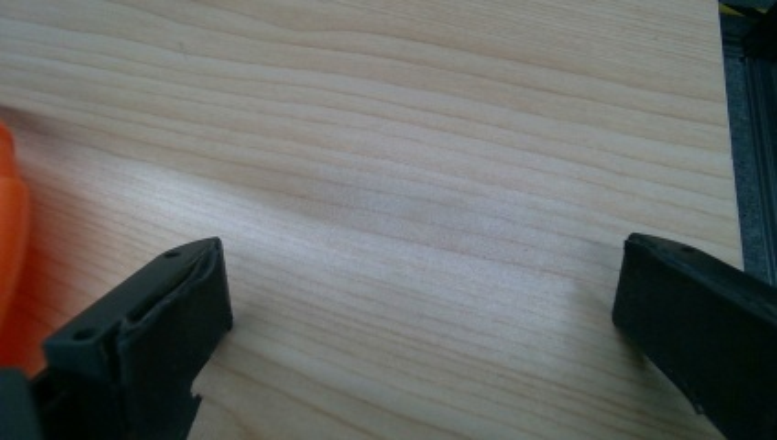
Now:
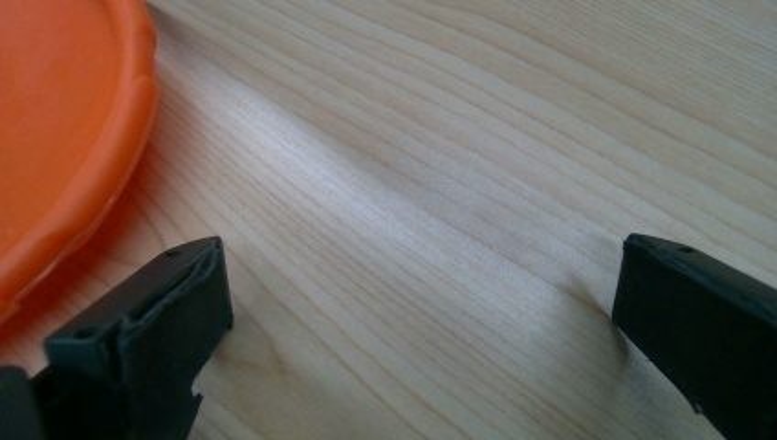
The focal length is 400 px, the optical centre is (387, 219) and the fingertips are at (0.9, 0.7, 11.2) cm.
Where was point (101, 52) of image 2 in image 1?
out of view
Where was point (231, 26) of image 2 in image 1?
[101, 105]
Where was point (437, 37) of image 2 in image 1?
[316, 61]
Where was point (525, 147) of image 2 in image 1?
[430, 140]
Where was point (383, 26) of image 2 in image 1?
[260, 64]
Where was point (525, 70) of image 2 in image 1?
[408, 70]
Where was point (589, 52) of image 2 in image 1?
[461, 38]
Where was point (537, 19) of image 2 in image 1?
[405, 20]
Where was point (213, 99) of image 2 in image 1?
[102, 185]
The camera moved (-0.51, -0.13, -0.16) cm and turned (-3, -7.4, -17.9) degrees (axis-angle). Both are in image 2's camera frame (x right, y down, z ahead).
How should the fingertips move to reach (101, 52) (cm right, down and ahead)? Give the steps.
Same point in image 1: out of view, so can't triangulate
Estimated depth ≈ 12.7 cm
Right of the camera ≈ -9.2 cm
Down from the camera ≈ -5.4 cm
Offset = (right, down, depth) - fingertips = (-9.2, -5.4, 12.7) - (0.9, 0.7, 11.2) = (-10.1, -6.1, 1.5) cm
If I closed now, would that point be between the fingertips? no
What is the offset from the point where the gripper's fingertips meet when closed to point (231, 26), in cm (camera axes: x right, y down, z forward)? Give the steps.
Same point in image 1: (101, 105)
Lens distortion: small
With the camera's turn undone = (101, 105) rotated by (3, 7.4, 17.9) degrees = (215, 20)
Disparity in x = 215 - 231 = -16 px
Pixels from centre = 215 - 387 = -172 px
Depth = (focal length · move right - pixels from centre · move ahead) / disparity = (400 · (-0.51) - (-172) · (-0.16)) / (-16) = (-204 - 27.52) / (-16) = -231.52 / (-16) = 14.5 cm
Right of the camera = (x - centre x) · depth / focal length = (231 - 387) · 14.5 / 400 = -5.7 cm
Down from the camera = (y - centre y) · depth / focal length = (26 - 219) · 14.5 / 400 = -7.0 cm
Offset = (right, down, depth) - fingertips = (-5.7, -7.0, 14.5) - (0.9, 0.7, 11.2) = (-6.6, -7.7, 3.3) cm
If I closed now, would that point be between the fingertips? no
